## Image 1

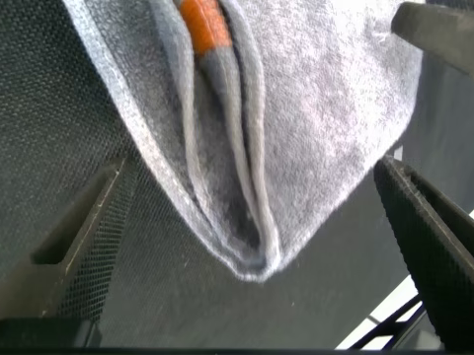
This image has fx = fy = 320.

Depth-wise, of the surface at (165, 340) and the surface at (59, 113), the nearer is the surface at (59, 113).
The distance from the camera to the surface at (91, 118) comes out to 12 centimeters.
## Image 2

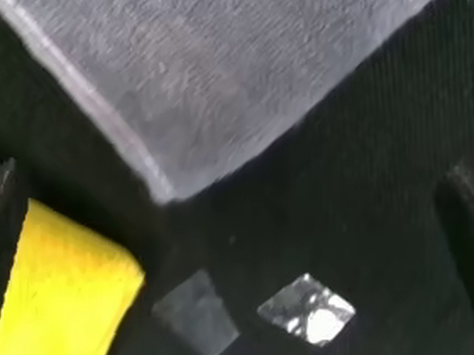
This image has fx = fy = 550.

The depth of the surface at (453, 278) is 19 centimeters.
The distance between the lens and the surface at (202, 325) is 18 centimeters.
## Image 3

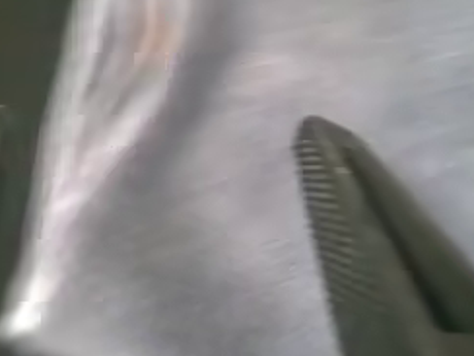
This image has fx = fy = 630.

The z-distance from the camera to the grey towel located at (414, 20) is 21 centimeters.
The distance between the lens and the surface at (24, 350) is 23 centimeters.
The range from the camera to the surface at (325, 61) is 21 centimeters.
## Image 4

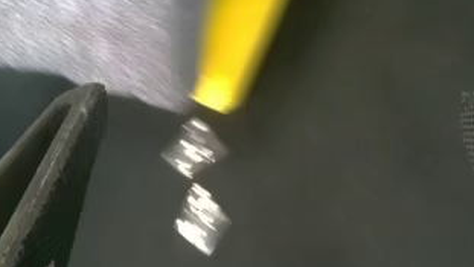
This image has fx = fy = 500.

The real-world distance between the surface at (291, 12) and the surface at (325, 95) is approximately 4 centimeters.
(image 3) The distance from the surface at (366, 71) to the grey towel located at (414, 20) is 2 centimeters.
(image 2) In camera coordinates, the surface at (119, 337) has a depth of 18 centimeters.
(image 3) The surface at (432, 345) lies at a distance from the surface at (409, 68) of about 13 centimeters.
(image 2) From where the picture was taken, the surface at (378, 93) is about 17 centimeters away.
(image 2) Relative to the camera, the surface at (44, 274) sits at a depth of 14 centimeters.
